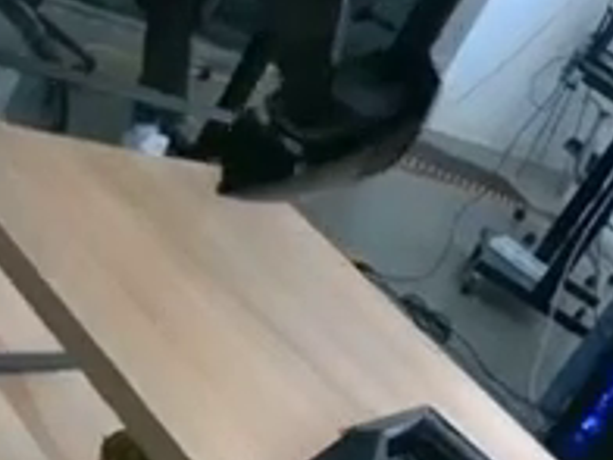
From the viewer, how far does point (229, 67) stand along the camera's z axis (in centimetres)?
401.6

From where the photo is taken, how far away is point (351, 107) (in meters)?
0.419

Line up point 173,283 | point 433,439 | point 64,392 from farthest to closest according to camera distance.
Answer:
point 64,392, point 173,283, point 433,439

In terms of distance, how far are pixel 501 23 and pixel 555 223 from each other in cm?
110.7

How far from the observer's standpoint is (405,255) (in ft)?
12.718

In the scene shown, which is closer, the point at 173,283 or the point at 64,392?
the point at 173,283

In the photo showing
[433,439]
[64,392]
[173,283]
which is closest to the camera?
[433,439]

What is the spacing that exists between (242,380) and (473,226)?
14.050 feet

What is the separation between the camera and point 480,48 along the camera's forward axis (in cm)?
488.2

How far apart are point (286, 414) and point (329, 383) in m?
0.038

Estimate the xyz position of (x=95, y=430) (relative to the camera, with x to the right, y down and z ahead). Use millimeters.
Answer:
(-108, 106, 552)

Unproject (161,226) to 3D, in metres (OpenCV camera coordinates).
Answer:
(-0.059, -0.001, 0.443)

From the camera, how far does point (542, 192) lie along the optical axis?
4859mm

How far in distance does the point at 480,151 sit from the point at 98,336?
15.575ft

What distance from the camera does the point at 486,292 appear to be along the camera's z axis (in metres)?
3.941

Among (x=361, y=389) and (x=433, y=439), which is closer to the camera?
(x=433, y=439)

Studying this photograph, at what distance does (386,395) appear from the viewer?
412 millimetres

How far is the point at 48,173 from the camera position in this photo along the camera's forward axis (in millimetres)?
429

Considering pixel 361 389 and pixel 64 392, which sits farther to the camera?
pixel 64 392

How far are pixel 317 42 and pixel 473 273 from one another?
3745 millimetres

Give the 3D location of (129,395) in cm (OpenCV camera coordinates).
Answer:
(-5.4, 5.2, 32.6)

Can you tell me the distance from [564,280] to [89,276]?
12.725 ft

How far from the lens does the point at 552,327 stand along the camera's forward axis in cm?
399.1
